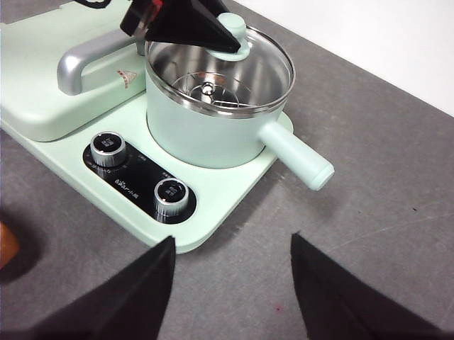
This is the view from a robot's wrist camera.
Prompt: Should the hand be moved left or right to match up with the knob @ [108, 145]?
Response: left

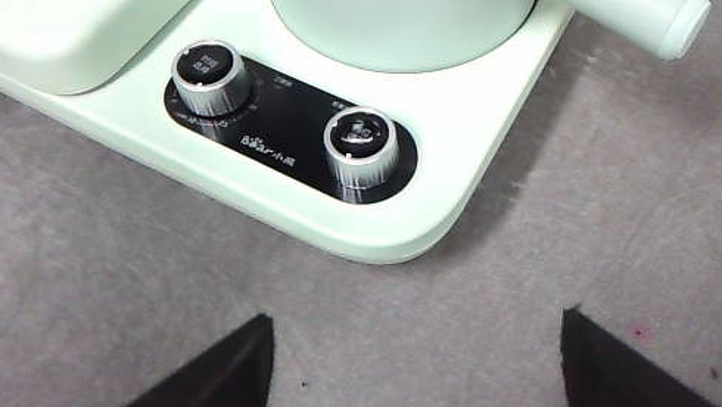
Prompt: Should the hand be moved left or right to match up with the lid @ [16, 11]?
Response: left

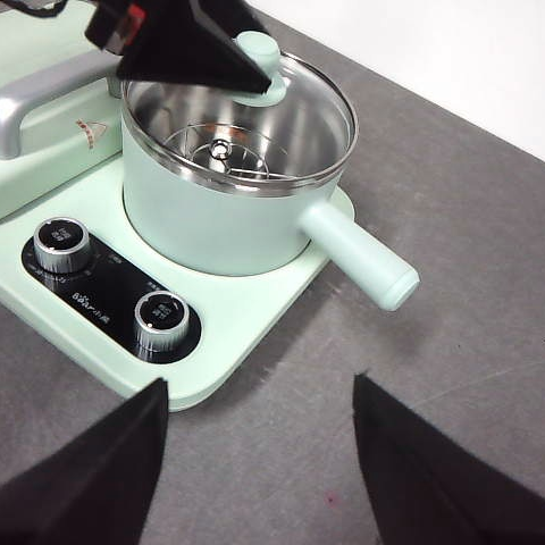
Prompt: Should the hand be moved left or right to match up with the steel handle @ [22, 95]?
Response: left

